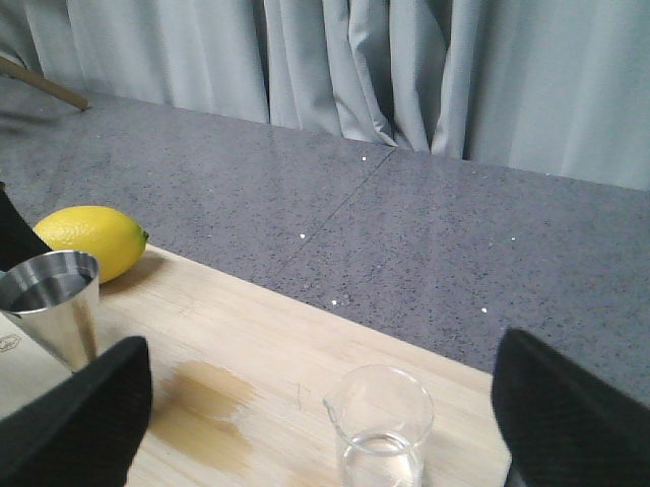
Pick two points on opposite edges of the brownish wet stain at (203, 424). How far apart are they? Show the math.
True size ~ 6.1 cm
Endpoints: (193, 459), (221, 369)
Size in pixels = sqrt((221 - 193)**2 + (459 - 369)**2) = 94 px
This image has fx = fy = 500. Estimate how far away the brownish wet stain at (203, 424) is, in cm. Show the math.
Distance from the camera = focal length * true size / size in pixels = 500 * 6.1 / 94 = 32.4 cm
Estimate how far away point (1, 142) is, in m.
0.716
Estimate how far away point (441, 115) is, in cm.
59.9
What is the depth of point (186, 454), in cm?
28.7
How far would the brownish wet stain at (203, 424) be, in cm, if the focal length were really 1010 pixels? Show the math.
Distance from the camera = focal length * true size / size in pixels = 1010 * 6.1 / 94 = 65.5 cm
